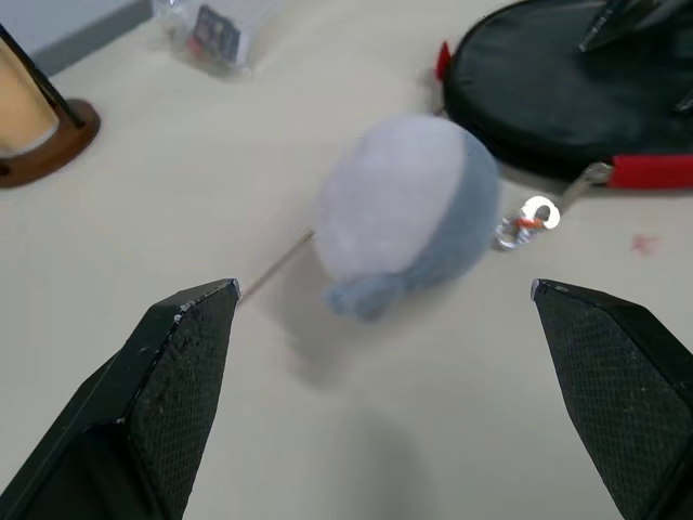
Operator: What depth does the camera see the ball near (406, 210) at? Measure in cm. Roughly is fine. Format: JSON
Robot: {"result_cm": 16}
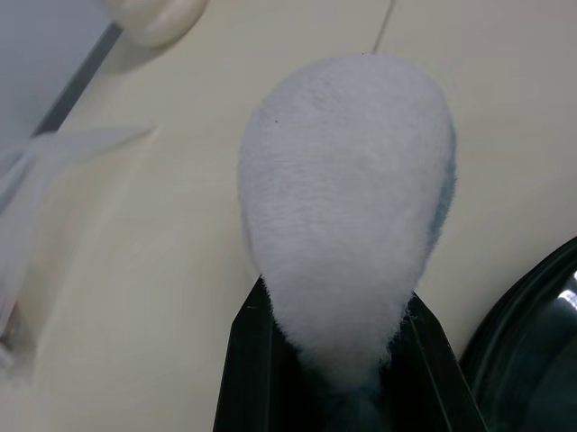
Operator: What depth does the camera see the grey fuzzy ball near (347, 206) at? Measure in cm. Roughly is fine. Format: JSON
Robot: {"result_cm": 6}
